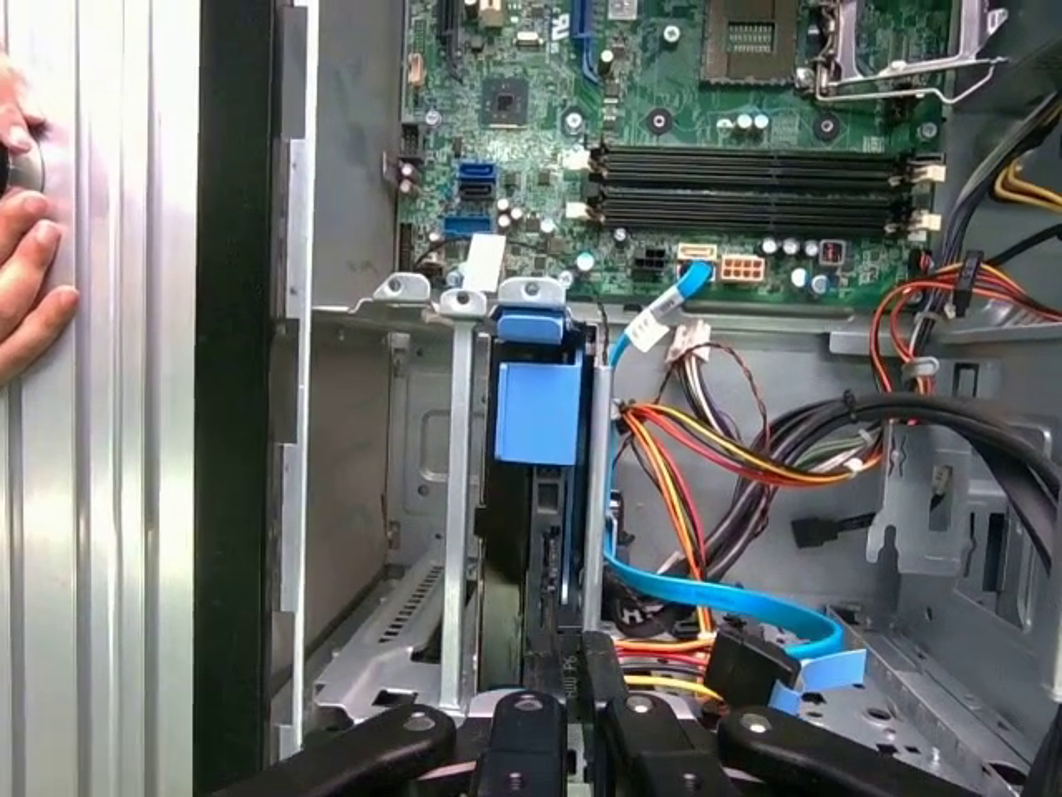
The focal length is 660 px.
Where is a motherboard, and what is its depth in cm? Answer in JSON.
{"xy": [639, 140], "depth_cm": 30.3}
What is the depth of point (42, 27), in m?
0.341
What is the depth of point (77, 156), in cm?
34.5
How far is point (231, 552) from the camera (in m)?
0.166
